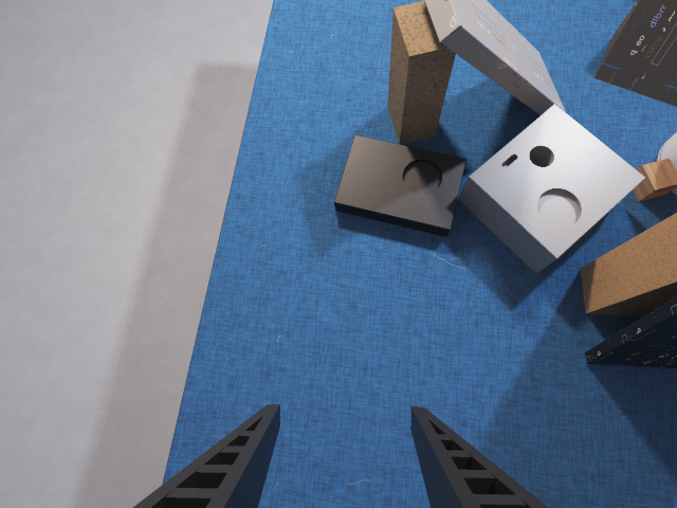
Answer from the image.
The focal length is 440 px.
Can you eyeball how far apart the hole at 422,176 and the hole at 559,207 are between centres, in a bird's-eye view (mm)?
117
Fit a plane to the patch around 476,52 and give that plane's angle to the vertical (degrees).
0
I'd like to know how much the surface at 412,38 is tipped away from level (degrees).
0
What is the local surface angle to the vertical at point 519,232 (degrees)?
1
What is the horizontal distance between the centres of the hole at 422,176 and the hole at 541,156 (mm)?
99
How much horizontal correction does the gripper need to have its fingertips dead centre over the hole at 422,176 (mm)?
206
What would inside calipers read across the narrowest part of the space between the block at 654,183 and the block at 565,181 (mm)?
19
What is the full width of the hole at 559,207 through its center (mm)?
35
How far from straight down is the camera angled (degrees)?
17
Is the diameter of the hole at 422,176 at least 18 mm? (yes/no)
Yes
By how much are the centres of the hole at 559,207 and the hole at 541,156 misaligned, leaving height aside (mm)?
49
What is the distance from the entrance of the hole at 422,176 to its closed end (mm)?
5
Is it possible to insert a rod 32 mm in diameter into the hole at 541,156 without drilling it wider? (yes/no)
No
